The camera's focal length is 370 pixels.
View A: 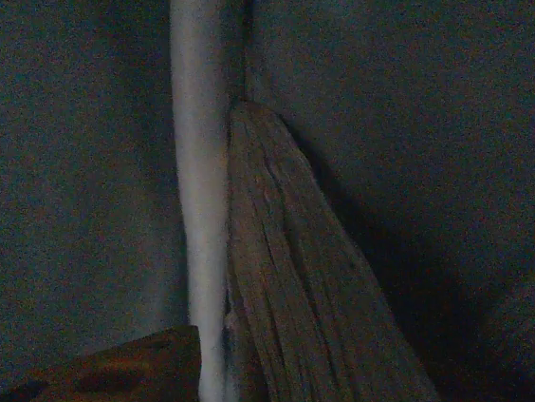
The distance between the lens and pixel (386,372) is 2.2 inches.
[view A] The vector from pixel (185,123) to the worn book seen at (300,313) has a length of 2.3 inches.
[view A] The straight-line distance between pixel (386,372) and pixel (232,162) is 2.3 inches.
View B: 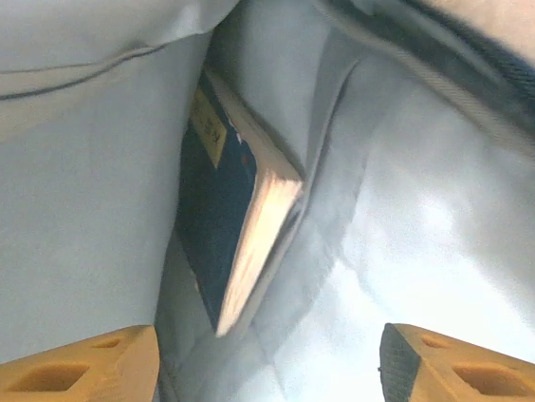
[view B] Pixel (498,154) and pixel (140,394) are 6.2 inches apart.
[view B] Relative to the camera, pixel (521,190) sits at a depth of 5.9 inches.
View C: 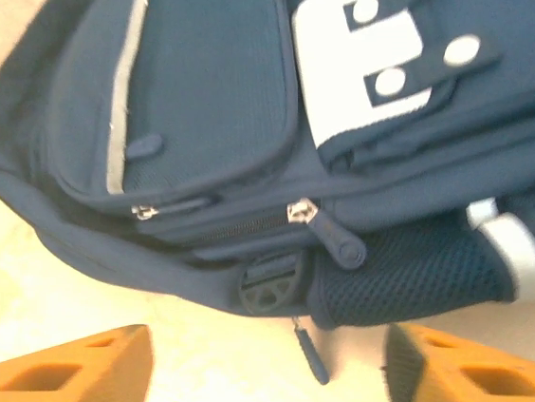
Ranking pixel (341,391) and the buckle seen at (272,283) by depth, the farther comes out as pixel (341,391).
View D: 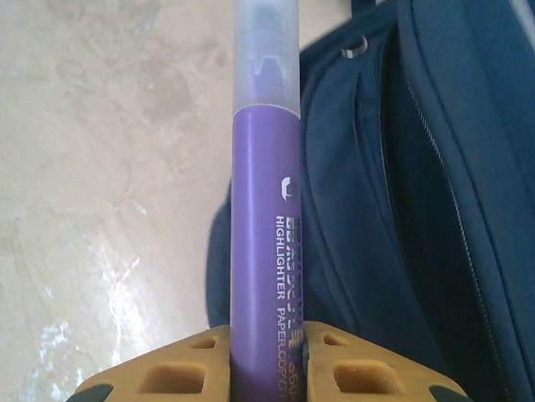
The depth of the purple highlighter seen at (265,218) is 2.9 inches.
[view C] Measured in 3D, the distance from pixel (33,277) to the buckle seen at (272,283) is 8.7 inches.
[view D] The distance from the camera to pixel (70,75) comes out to 12.8 inches.
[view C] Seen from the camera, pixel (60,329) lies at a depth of 10.0 inches.
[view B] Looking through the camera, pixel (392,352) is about 3.4 inches away.
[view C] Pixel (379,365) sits 7.3 inches from the camera.
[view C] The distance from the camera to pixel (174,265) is 7.2 inches.
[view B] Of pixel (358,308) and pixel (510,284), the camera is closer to pixel (510,284).
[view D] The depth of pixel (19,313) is 10.2 inches.
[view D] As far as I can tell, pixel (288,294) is 2.9 inches from the camera.
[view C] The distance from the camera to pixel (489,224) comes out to 5.4 inches.
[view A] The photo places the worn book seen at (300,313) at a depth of 2.7 inches.
